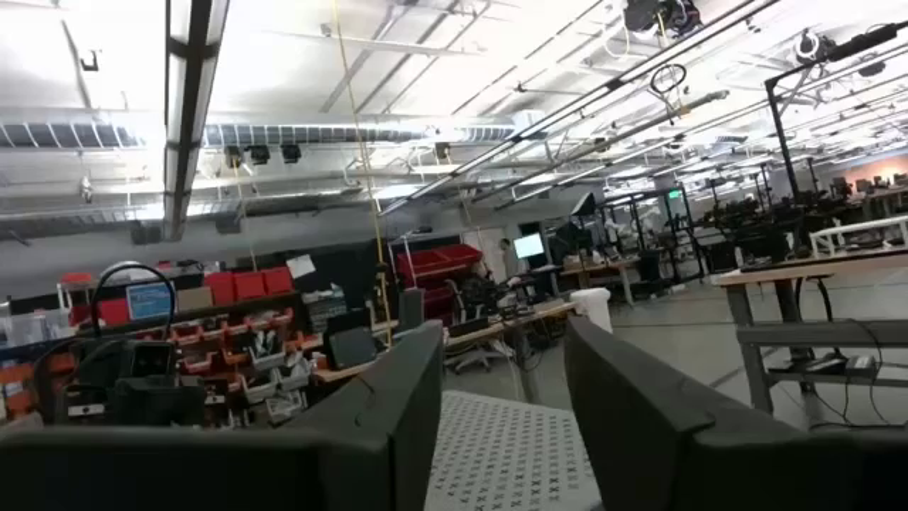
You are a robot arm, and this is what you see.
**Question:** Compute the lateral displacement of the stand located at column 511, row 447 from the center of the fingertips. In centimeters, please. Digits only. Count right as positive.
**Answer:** 3.1

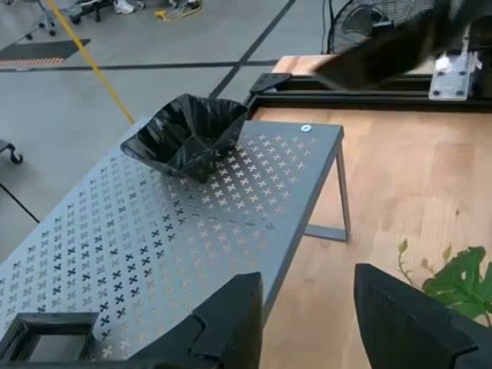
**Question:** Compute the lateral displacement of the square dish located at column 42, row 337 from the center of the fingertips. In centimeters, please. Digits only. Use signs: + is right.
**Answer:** -15.2

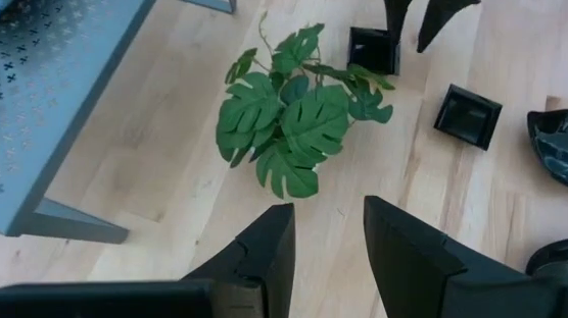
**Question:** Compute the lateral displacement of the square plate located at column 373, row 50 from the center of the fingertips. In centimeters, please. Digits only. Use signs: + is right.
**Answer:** 8.4

